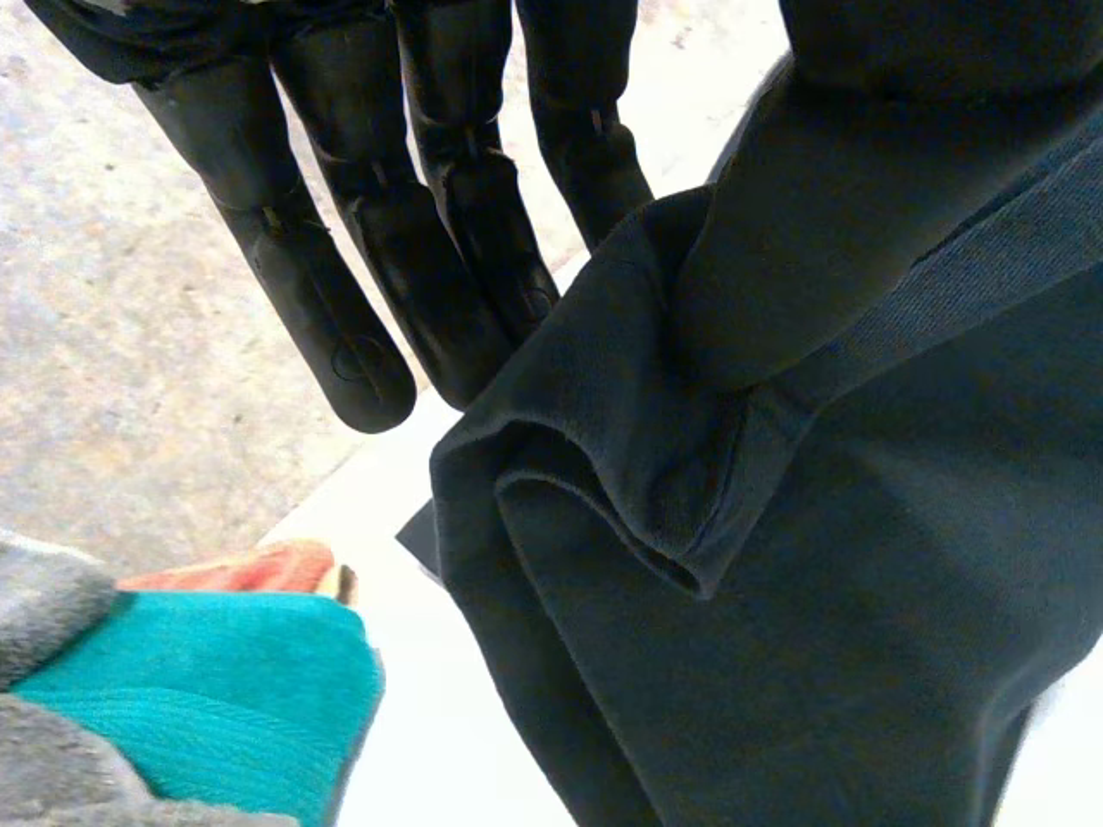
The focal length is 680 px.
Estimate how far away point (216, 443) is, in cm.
61.5
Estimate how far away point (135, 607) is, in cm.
30.7
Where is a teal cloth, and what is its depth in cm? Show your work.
Location: (238, 698)
Edge pixels: (55, 659), (368, 723)
Size in the image = sqrt((368 - 55)**2 + (723 - 659)**2) = 319 px
Real size ~ 13.0 cm
Distance = focal length * real size / size in the image = 680 * 13.0 / 319 = 27.7 cm
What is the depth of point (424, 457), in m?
0.533
